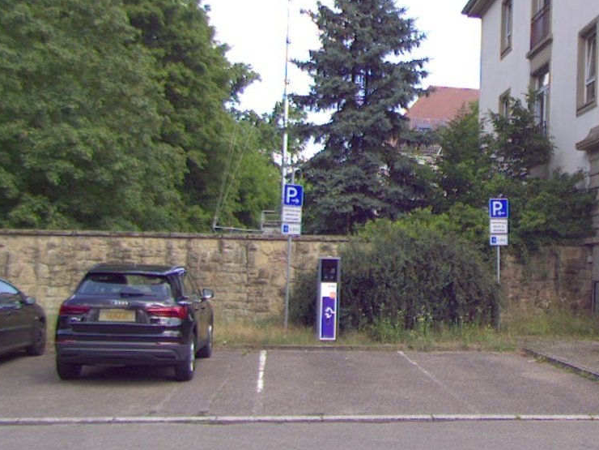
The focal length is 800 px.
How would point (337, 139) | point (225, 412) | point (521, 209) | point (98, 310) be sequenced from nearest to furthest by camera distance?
point (225, 412)
point (98, 310)
point (521, 209)
point (337, 139)

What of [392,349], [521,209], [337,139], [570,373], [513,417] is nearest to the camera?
[513,417]

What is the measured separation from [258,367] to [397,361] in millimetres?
2386

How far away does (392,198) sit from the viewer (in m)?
21.2

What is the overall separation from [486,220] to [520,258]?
7.65 feet

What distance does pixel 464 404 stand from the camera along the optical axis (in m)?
9.36

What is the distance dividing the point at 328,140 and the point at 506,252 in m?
5.77

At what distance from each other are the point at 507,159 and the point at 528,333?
7129 millimetres

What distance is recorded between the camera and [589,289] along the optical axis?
19.4 m

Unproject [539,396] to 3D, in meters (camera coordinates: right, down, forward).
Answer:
(3.08, 2.11, 9.83)

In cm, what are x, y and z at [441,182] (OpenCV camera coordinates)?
(383, -112, 2113)

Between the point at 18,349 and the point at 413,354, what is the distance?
265 inches

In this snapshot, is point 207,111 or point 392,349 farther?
point 207,111

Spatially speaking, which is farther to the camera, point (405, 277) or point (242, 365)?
point (405, 277)

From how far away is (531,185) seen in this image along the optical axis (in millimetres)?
22834

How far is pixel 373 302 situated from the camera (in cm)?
1675

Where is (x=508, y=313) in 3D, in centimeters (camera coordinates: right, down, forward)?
(474, 190, 1751)

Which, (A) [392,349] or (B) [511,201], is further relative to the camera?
(B) [511,201]

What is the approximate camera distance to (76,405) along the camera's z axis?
9434 mm

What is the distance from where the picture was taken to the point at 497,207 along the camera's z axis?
17.7m

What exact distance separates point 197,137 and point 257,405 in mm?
40185

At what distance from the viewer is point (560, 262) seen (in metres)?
19.6

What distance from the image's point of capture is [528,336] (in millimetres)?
16171
